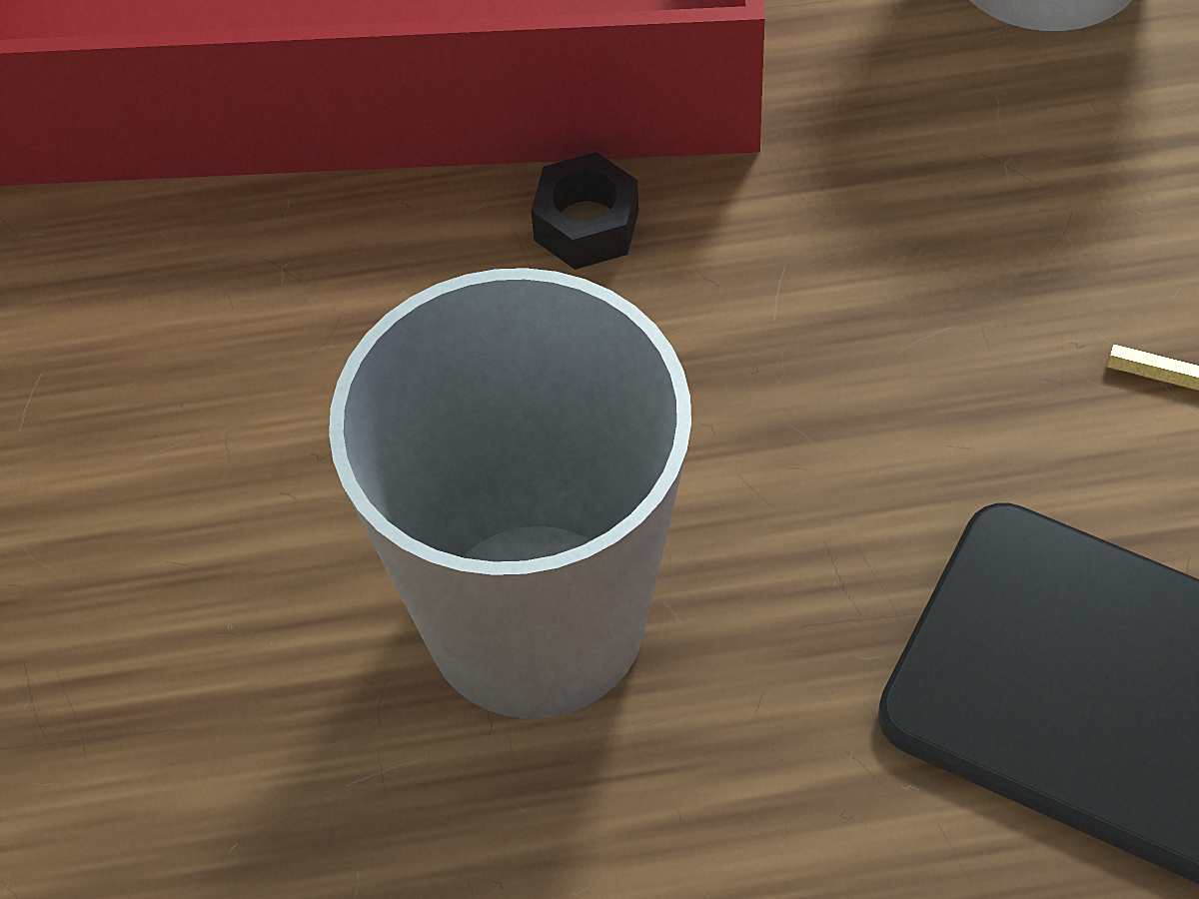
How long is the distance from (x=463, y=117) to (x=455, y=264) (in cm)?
3.9

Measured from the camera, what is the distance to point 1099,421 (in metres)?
0.599

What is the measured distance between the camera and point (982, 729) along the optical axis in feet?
1.793

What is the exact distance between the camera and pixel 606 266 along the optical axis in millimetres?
629

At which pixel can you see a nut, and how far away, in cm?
[585, 187], 63.6 cm

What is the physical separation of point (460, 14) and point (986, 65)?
0.149 m

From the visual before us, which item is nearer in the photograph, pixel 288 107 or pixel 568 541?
pixel 568 541

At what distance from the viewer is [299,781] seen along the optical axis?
1.820 feet

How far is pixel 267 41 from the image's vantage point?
0.604 m

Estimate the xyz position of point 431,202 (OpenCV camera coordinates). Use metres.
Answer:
(-0.046, -0.067, 0.643)

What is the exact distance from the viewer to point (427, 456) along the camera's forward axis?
1.790 ft

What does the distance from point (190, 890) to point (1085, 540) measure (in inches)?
8.93

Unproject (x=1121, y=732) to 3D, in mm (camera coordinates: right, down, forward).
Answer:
(120, 65, 545)

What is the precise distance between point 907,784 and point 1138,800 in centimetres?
5.2

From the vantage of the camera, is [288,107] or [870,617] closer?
[870,617]

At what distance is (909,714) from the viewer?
54.9 centimetres

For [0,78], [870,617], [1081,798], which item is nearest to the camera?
[1081,798]

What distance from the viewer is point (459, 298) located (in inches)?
20.33
